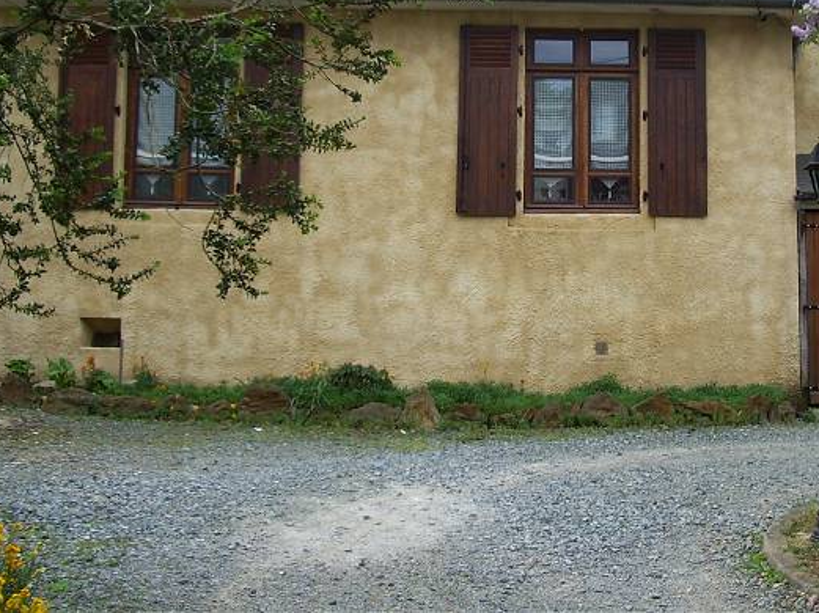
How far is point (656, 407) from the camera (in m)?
10.148
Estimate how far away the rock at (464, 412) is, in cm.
994.5
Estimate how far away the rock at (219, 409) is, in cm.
1000.8
